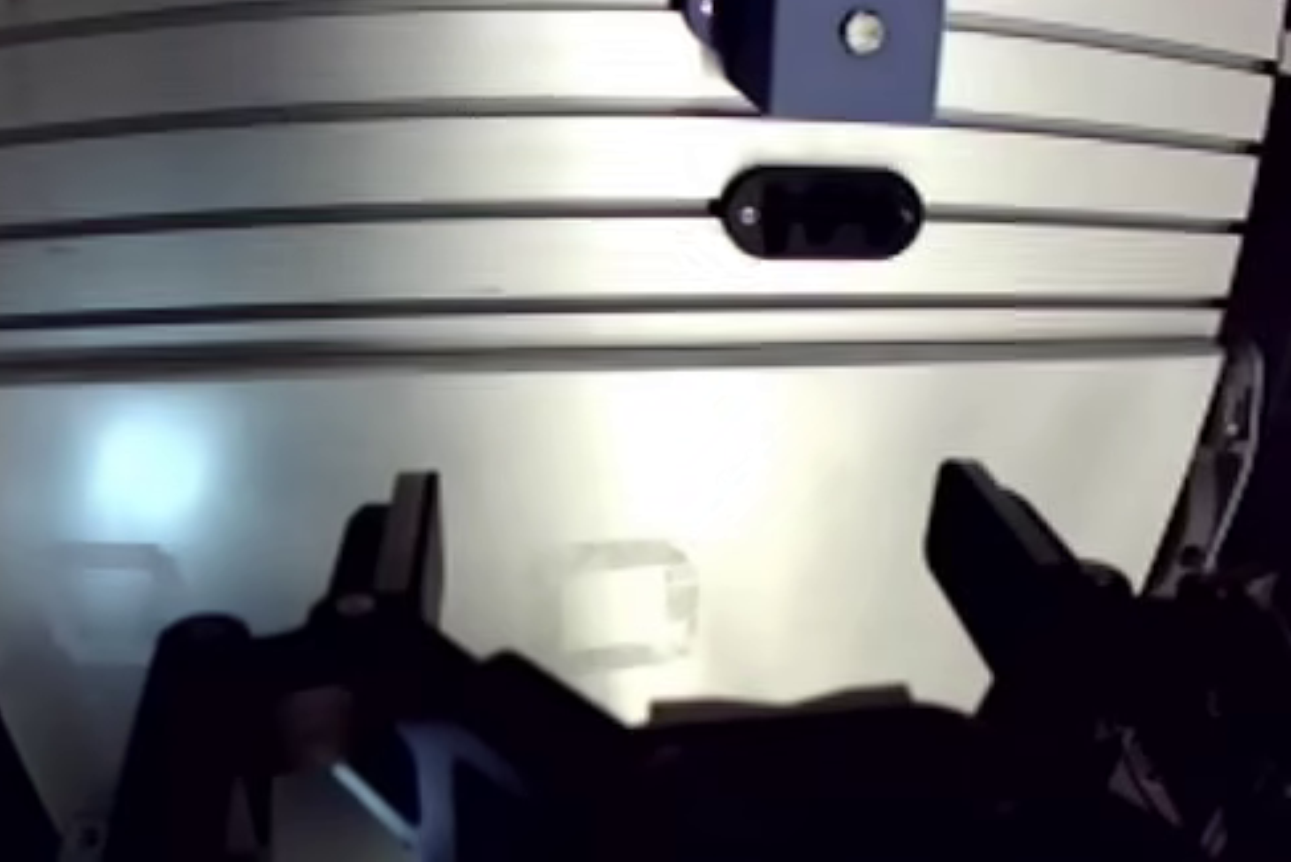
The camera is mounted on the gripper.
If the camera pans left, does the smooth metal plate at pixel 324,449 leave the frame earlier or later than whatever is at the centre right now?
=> later
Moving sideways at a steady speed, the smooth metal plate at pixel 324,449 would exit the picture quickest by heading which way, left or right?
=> left
